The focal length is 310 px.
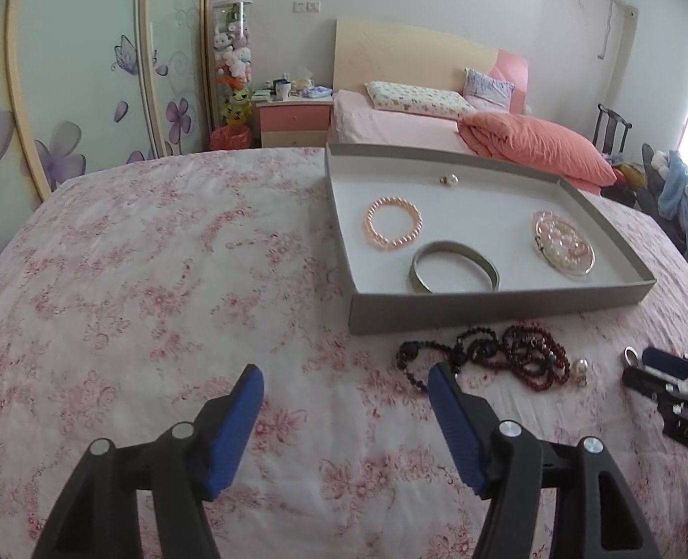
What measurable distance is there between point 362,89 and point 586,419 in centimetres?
219.4

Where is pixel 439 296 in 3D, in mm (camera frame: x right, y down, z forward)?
(50, 9, 155)

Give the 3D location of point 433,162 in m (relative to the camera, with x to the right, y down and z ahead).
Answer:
(0.100, -0.132, 0.316)

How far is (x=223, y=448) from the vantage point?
7.0cm

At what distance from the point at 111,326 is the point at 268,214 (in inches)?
6.19

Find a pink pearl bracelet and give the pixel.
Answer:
(393, 223)

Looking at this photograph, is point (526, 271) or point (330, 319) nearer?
point (330, 319)

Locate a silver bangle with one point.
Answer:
(453, 268)

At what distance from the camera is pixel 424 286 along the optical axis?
19.4 cm

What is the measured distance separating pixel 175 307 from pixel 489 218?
28.5cm

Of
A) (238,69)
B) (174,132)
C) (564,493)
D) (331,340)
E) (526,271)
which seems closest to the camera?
(564,493)

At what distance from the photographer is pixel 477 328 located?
17.8 centimetres

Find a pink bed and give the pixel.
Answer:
(398, 123)

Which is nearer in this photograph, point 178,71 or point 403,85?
point 178,71

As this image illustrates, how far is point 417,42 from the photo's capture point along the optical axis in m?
1.593

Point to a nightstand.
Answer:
(293, 118)

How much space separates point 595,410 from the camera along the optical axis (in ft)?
0.457

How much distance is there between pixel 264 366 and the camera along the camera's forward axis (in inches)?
6.17

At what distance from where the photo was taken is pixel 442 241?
227 millimetres

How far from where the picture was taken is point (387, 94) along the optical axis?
1558mm

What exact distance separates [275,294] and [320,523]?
13.7 cm
